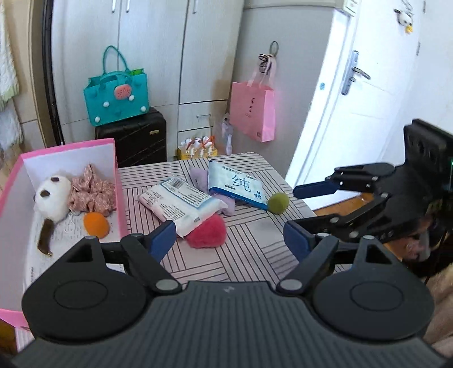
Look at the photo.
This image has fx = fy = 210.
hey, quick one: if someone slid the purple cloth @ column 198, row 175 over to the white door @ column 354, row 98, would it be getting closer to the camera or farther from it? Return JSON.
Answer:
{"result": "farther"}
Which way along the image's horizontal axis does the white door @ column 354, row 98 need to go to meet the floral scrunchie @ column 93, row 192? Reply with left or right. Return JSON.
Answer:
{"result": "left"}
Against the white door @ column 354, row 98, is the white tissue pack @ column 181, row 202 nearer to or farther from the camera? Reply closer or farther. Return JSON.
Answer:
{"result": "closer"}
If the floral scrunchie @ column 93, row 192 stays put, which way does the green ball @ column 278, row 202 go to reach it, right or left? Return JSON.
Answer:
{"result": "left"}
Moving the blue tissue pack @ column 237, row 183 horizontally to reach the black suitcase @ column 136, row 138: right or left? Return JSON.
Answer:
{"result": "left"}
